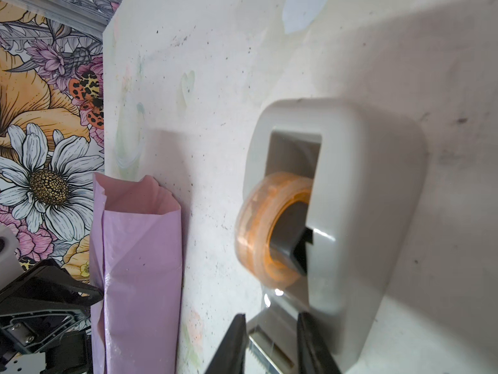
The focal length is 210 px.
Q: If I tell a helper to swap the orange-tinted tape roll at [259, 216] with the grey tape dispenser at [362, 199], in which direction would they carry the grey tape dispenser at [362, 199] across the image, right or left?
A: left
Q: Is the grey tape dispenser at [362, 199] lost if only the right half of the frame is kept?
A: no
